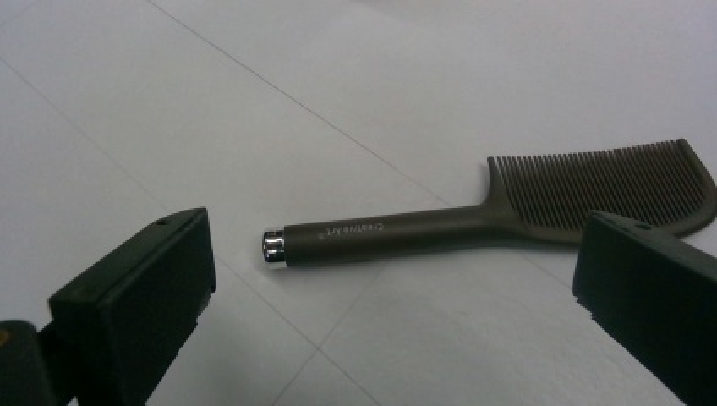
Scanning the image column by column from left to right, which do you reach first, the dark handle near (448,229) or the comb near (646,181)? the dark handle
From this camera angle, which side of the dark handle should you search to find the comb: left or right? right
